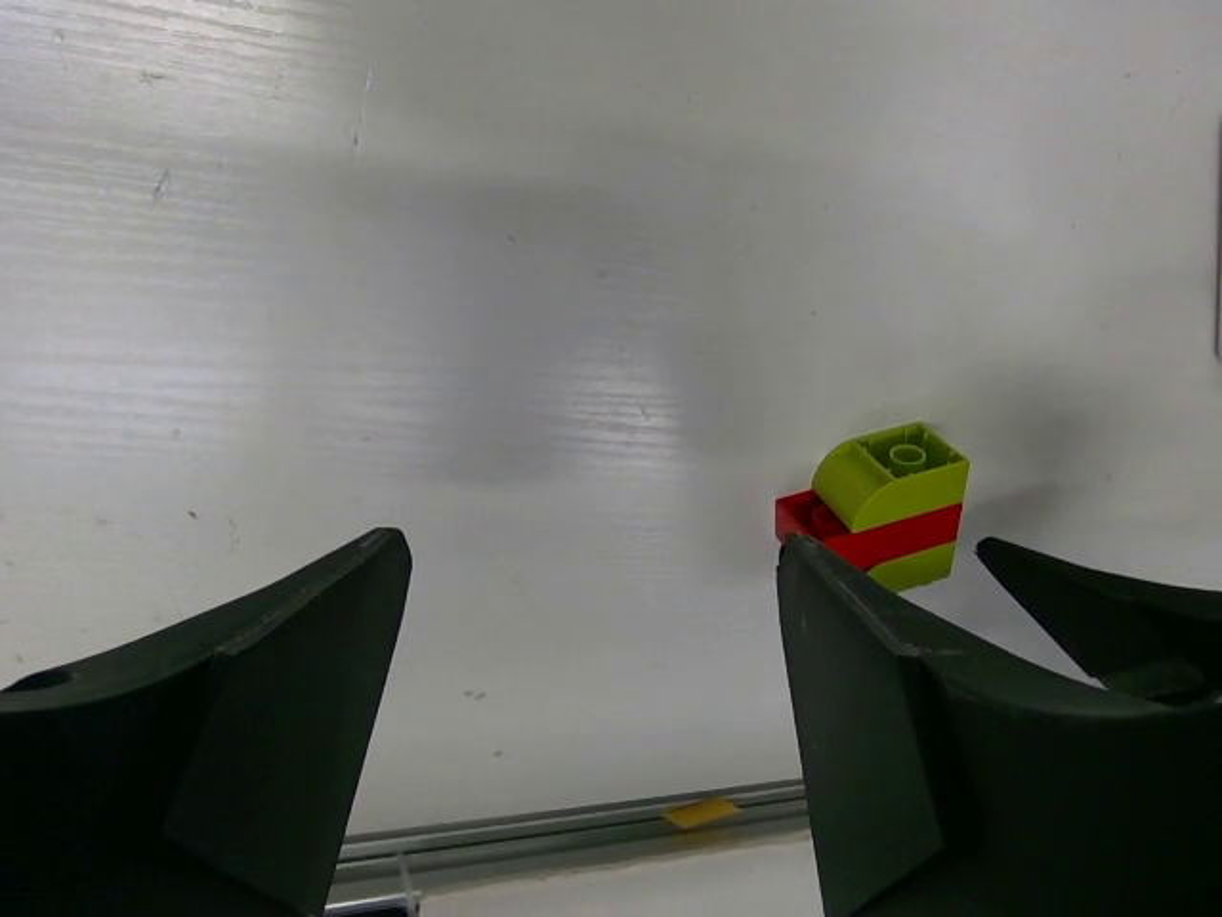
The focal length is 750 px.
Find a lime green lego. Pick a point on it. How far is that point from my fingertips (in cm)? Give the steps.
Where the fingertips would meet: at (580, 549), depth ≈ 14.9 cm
Lime green lego: at (902, 472), depth ≈ 28.1 cm
Forward = object depth - fingertip depth = 28.1 - 14.9 = 13.2 cm
Right of the fingertips ≈ 11.5 cm
Down from the fingertips ≈ -1.4 cm
Distance = √(forward² + right² + down²) = √(13.2² + 11.5² + (-1.4)²) = 17.6 cm
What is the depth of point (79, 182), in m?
0.182
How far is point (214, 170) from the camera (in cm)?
18.9
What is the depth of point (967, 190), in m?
0.251
